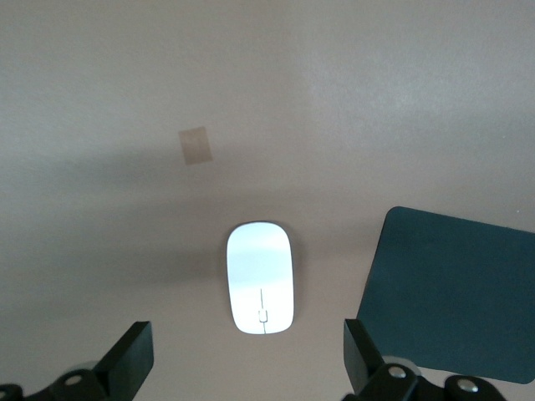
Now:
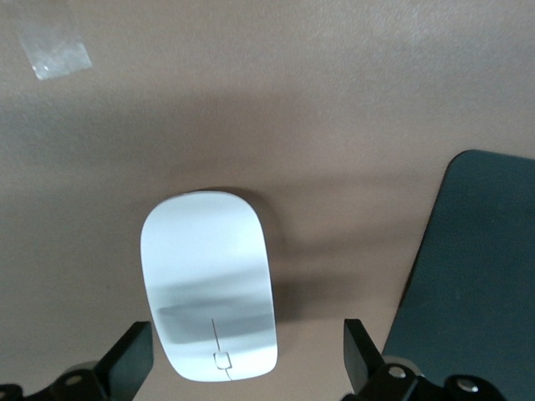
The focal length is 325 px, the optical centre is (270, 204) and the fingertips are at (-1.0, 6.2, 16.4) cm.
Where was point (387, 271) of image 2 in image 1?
[356, 271]
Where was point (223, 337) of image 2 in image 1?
[265, 300]
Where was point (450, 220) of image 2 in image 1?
[390, 244]
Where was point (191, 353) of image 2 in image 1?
[246, 310]
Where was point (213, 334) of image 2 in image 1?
[260, 298]
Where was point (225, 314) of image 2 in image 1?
[267, 287]
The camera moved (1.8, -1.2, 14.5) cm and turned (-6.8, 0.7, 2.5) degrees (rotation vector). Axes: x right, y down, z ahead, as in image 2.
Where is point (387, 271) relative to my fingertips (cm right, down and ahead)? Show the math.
In image 1: (356, 271)
Lens distortion: small
With the camera's turn undone = (356, 271) rotated by (6.8, -0.7, -2.5) degrees = (352, 228)
Parallax in y = 228 − 271 = -43 px
Pixels from centre = 228 − 204 = 24 px
Depth = (focal length × move down − pixels from centre × move ahead) / parallax = (325 × (-1.2) − 24 × 14.5) / (-43) = (-390 − 348) / (-43) = -738 / (-43) = 17.2 cm
Right of the camera = (x − centre x) × depth / focal length = (387 − 270) × 17.2 / 325 = 6.2 cm
Down from the camera = (y − centre y) × depth / focal length = (271 − 204) × 17.2 / 325 = 3.5 cm
Offset = (right, down, depth) − fingertips = (6.2, 3.5, 17.2) − (-1.0, 6.2, 16.4) = (7.2, -2.7, 0.8) cm
Between the fingers? no
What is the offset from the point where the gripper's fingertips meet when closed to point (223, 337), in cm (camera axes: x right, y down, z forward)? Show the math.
In image 1: (265, 300)
Lens distortion: small
With the camera's turn undone = (265, 300) rotated by (6.8, -0.7, -2.5) degrees = (264, 260)
Parallax in y = 260 − 337 = -77 px
Pixels from centre = 260 − 204 = 56 px
Depth = (focal length × move down − pixels from centre × move ahead) / parallax = (325 × (-1.2) − 56 × 14.5) / (-77) = (-390 − 812) / (-77) = -1202 / (-77) = 15.6 cm
Right of the camera = (x − centre x) × depth / focal length = (223 − 270) × 15.6 / 325 = -2.3 cm
Down from the camera = (y − centre y) × depth / focal length = (337 − 204) × 15.6 / 325 = 6.4 cm
Offset = (right, down, depth) − fingertips = (-2.3, 6.4, 15.6) − (-1.0, 6.2, 16.4) = (-1.3, 0.2, -0.8) cm
Between the fingers? yes
